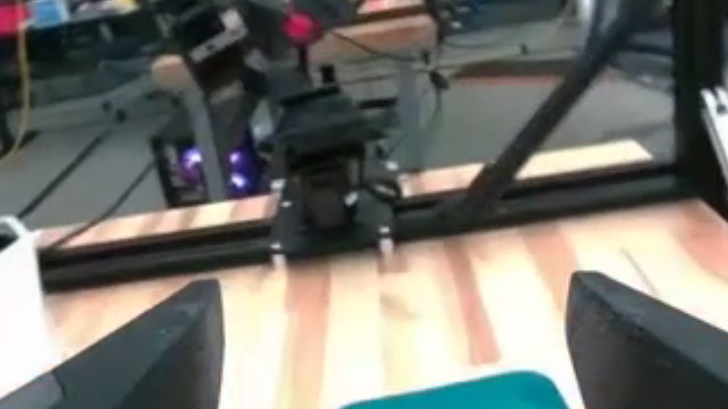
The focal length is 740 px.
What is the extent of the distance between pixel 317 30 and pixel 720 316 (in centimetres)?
36.6

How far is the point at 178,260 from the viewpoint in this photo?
76.5cm

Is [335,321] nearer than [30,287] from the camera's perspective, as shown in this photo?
No

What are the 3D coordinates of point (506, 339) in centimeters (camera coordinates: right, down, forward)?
(10.8, 10.4, 57.7)

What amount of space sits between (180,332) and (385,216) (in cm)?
66.6

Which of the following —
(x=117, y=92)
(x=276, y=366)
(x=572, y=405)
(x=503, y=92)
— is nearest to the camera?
(x=572, y=405)

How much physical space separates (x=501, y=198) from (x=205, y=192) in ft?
5.914

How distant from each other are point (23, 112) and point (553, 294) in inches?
179.70

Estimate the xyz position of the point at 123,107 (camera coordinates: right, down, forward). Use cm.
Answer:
(-150.1, -60.3, 450.3)

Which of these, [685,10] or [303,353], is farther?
[685,10]

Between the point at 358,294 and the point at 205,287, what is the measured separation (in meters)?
0.576

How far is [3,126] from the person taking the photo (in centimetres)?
448.3

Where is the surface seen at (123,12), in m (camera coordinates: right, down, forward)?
(-1.334, -1.066, 3.980)

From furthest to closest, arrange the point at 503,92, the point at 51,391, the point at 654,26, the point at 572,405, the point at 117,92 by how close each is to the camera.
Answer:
1. the point at 117,92
2. the point at 503,92
3. the point at 654,26
4. the point at 572,405
5. the point at 51,391

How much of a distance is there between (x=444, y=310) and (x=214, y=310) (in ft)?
1.781

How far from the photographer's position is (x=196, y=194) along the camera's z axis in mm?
2536

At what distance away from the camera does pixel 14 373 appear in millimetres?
526

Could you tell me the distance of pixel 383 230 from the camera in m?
0.739

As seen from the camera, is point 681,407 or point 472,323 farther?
point 472,323

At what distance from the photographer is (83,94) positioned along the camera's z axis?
452.0cm

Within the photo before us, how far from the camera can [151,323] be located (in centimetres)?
8.8

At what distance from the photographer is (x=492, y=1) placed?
435.4 centimetres

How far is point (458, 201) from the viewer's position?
76.9 cm
